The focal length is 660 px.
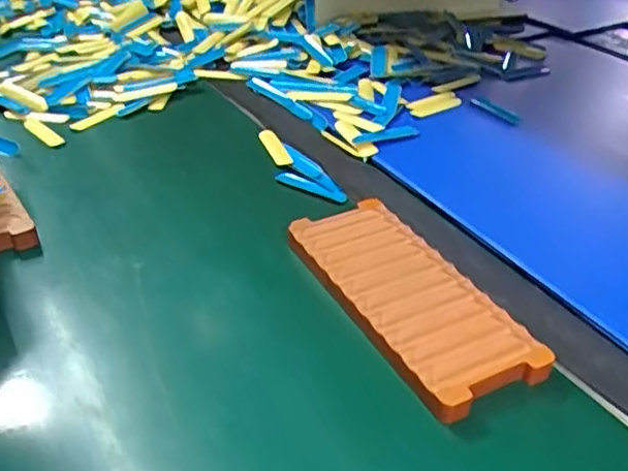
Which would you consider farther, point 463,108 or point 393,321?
point 463,108

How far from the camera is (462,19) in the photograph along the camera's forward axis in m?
0.858

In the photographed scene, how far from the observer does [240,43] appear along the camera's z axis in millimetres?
747

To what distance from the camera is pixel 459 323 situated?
1.247ft

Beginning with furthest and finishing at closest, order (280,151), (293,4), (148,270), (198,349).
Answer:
(293,4)
(280,151)
(148,270)
(198,349)

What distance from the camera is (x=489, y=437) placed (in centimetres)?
33.7

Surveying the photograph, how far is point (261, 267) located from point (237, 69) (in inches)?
13.85

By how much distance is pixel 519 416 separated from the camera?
0.347m

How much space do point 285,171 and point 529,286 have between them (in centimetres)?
21.9

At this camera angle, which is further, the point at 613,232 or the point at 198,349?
the point at 613,232

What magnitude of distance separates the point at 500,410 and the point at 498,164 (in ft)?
1.023

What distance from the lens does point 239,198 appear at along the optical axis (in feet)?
1.694

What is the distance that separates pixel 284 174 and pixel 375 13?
38.9 centimetres

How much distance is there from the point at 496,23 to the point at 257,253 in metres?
0.574

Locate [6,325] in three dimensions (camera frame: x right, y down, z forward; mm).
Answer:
(-191, 56, 400)

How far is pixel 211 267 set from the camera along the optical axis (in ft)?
1.424

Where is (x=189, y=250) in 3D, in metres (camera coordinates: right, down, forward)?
(-0.085, 0.010, 0.447)

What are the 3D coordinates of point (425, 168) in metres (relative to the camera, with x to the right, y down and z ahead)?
(0.097, -0.058, 0.583)

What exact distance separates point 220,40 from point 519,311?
1.686 feet

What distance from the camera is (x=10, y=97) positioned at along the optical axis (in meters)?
0.705

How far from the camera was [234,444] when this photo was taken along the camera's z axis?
325 millimetres

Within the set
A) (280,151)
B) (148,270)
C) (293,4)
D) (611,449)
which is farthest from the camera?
(293,4)

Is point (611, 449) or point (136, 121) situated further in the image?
point (136, 121)
